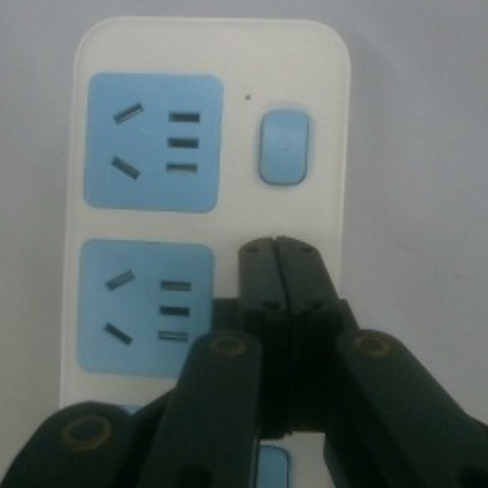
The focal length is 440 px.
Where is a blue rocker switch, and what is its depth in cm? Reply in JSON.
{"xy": [285, 147], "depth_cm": 10.7}
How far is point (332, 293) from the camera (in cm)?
7.8
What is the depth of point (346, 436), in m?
0.067
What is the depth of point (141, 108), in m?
0.110
